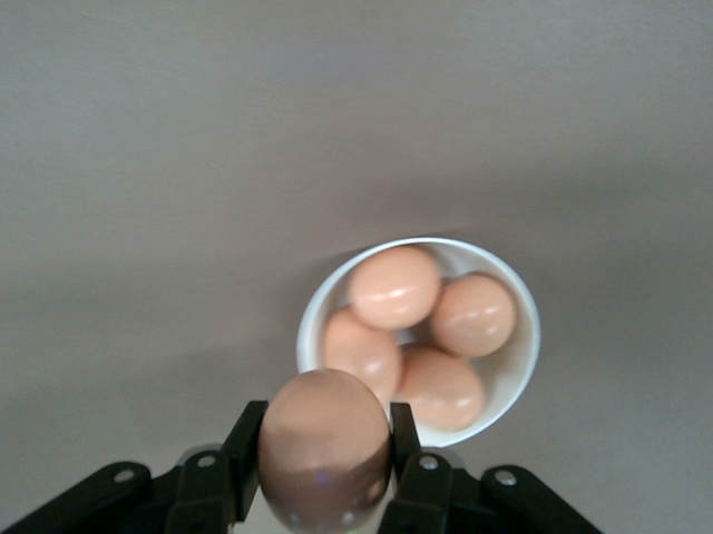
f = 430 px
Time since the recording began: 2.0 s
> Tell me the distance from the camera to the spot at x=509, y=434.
288mm
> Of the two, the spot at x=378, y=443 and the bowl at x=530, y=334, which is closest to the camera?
The spot at x=378, y=443
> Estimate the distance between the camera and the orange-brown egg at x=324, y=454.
125mm
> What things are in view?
A white bowl, several brown eggs, and a black gripper over a plain grey surface.
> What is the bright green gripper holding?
The gripper is black, not bright green, and it is holding an egg.
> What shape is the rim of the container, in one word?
Round
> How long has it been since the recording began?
2.0 seconds
